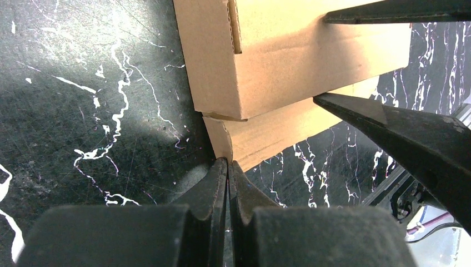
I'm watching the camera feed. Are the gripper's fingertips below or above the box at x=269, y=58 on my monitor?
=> below
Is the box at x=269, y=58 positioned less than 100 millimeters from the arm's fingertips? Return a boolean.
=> true
